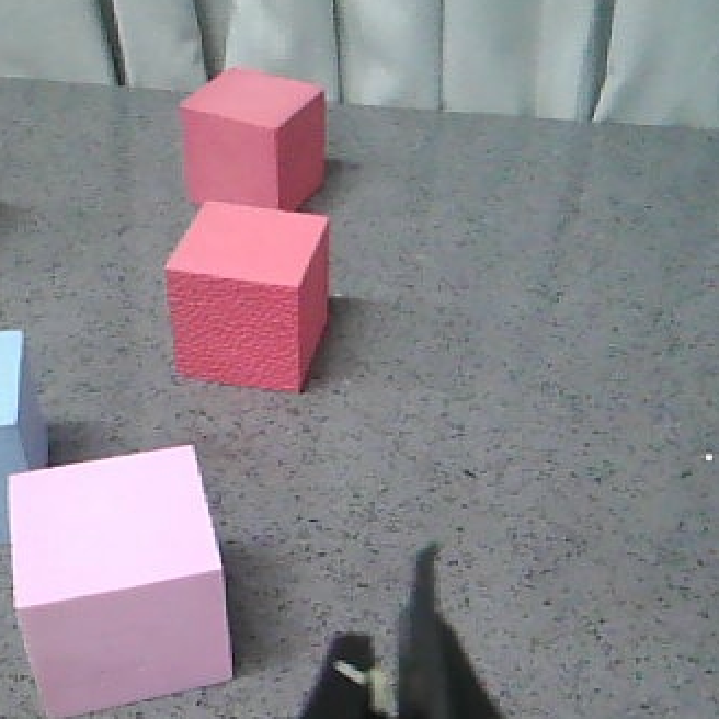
Which horizontal direction in the frame should the gripper slide to line up with the pink cube near (115, 557)?
1: right
2: left
2
Hey, if I nudge the gripper 9 centimetres forward, are the fingertips going to end up short of the pink cube near (115, 557)?
1: No
2: Yes
2
